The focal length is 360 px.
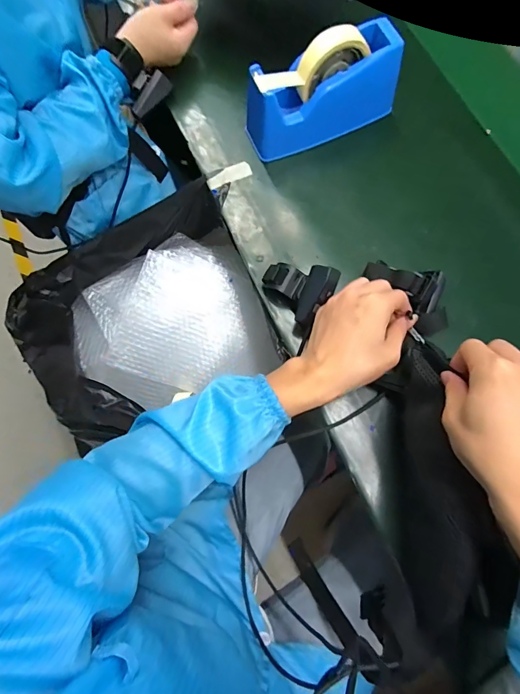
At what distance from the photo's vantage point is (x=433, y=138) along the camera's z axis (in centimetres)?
49.2

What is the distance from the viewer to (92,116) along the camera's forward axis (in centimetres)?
47.2

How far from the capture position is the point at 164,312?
0.543m

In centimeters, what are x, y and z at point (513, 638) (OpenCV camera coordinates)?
(18.0, 20.6, 25.6)

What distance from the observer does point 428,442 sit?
1.128 feet

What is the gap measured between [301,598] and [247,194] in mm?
620

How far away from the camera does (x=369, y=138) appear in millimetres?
507

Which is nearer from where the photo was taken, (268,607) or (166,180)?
(268,607)

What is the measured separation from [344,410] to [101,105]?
49.8 centimetres

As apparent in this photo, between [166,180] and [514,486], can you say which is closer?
[514,486]

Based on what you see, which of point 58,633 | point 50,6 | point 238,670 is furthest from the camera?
point 50,6

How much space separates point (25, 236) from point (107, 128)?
1.134 metres

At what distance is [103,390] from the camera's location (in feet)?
1.762

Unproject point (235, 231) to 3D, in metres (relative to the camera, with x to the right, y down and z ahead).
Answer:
(-0.034, -0.156, 0.490)

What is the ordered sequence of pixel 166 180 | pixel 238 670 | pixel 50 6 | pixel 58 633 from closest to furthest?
pixel 58 633
pixel 238 670
pixel 50 6
pixel 166 180

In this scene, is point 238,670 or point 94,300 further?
point 94,300

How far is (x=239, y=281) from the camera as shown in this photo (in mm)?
578

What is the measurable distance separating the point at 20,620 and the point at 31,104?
528 mm

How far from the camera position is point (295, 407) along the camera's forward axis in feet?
1.117

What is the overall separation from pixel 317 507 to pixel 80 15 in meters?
1.151

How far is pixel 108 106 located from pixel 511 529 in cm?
62.5

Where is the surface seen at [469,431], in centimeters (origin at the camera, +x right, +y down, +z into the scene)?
(16.0, 6.4, 27.5)

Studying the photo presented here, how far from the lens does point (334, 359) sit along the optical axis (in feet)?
1.131
